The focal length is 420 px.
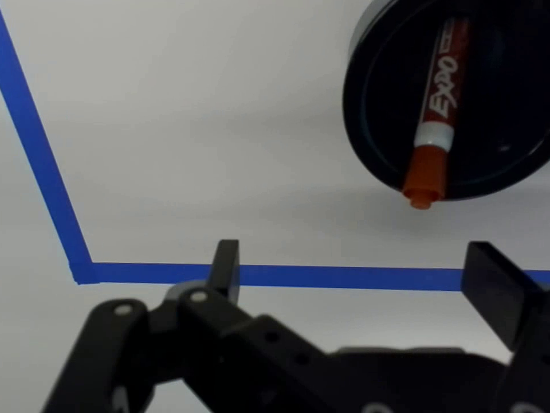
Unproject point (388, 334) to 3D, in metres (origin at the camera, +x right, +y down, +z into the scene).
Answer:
(0.106, 0.118, 0.392)

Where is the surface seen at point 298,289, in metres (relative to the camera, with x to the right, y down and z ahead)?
(0.021, 0.075, 0.376)

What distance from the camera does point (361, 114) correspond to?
0.19 metres

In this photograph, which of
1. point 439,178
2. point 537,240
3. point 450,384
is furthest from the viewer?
point 537,240

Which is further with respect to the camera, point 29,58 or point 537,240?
point 537,240

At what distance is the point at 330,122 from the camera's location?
29.2cm

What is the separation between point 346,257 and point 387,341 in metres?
0.11

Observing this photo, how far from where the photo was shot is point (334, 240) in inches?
13.54

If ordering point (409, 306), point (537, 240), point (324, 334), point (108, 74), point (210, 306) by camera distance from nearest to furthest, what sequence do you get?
point (210, 306) → point (108, 74) → point (537, 240) → point (409, 306) → point (324, 334)

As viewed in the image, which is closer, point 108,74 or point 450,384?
point 450,384

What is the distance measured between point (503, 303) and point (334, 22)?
193mm

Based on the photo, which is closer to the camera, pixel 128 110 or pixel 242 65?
pixel 242 65

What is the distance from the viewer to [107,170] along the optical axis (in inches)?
13.13

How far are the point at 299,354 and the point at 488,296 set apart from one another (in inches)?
3.43

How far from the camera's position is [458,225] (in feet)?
1.06

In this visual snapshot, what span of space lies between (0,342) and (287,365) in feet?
1.68

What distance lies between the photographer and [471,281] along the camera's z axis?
0.15 metres

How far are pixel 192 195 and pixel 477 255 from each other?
0.23 meters

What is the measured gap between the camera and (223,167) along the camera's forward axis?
1.050ft

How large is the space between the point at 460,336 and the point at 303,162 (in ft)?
0.73

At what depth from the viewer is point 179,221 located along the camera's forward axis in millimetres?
352

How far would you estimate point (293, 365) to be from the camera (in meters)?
0.08

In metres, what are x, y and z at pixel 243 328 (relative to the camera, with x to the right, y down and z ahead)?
(-0.007, 0.027, 0.094)
